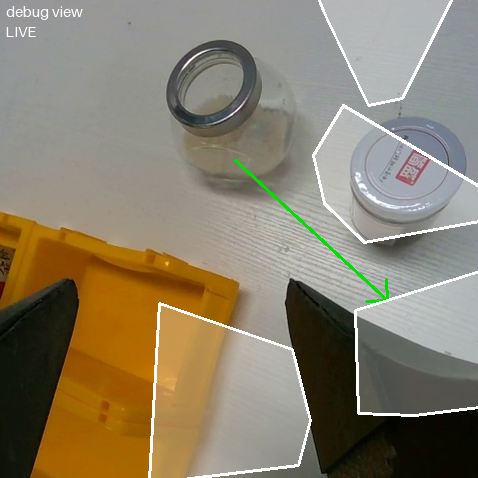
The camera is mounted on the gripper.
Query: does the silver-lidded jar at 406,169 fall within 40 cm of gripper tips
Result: yep
